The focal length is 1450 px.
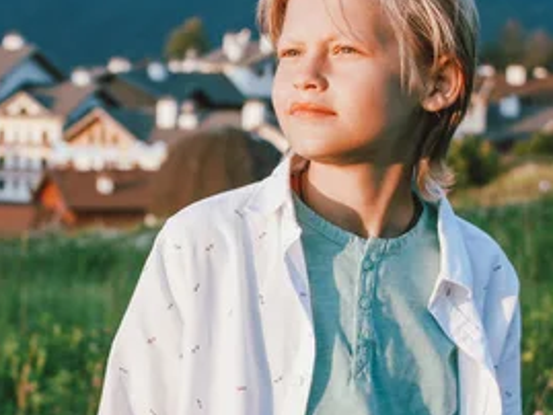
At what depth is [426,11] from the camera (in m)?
2.06

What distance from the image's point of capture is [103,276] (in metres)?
10.2

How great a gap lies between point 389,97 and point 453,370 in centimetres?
40

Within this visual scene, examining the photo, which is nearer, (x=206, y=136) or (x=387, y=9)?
(x=387, y=9)

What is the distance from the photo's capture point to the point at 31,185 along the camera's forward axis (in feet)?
189

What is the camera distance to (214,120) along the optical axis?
4731cm

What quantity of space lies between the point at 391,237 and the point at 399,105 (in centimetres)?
20

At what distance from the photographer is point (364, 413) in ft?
6.60

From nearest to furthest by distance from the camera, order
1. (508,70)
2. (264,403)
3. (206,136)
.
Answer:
(264,403) → (206,136) → (508,70)

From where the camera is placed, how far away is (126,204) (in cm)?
3624

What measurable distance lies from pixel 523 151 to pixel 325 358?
88.9ft

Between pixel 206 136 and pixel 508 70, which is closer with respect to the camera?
pixel 206 136

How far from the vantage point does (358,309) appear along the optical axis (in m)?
2.06

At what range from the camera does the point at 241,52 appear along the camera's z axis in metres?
63.1

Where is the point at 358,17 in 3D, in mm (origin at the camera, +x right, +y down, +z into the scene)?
(116, -268, 2065)

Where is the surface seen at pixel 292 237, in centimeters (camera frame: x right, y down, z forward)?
(2, 4, 202)

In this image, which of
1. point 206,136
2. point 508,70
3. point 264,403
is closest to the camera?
point 264,403

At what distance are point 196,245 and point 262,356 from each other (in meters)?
0.18

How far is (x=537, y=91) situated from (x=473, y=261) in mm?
50022

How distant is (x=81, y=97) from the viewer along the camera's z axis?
58.9 m

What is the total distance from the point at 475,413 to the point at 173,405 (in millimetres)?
430

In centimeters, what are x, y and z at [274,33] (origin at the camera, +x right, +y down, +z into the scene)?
(0, -26, 220)
